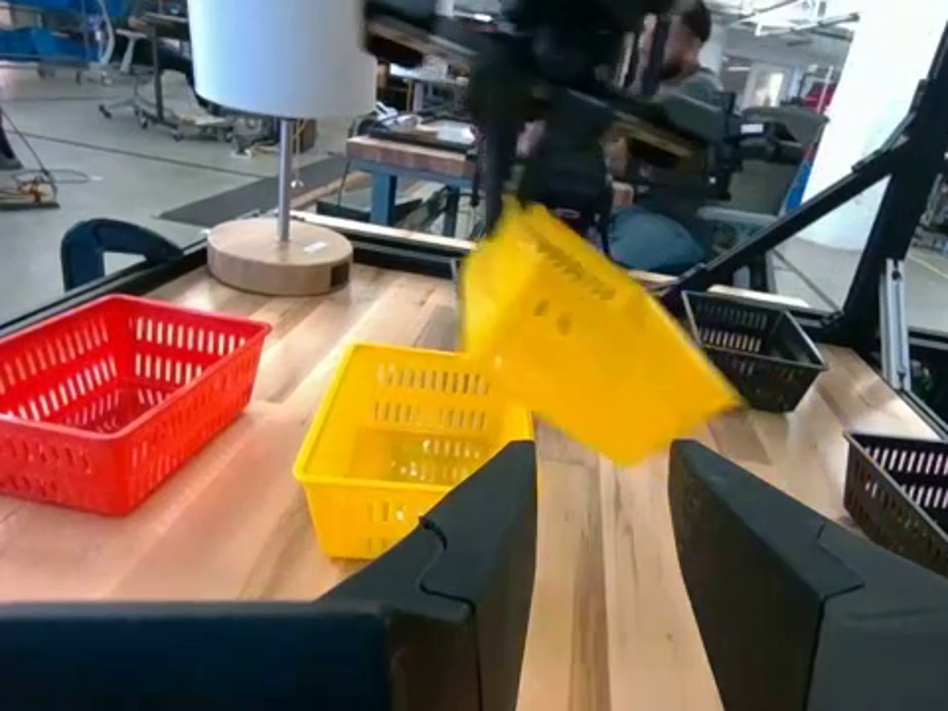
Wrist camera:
<question>Which lateral direction increases the gripper's distance from the black basket at 947,504?</question>
<answer>Left.</answer>
<question>What direction should the gripper shift laterally to get closer to the yellow basket at 415,421?</question>
<answer>Left.</answer>
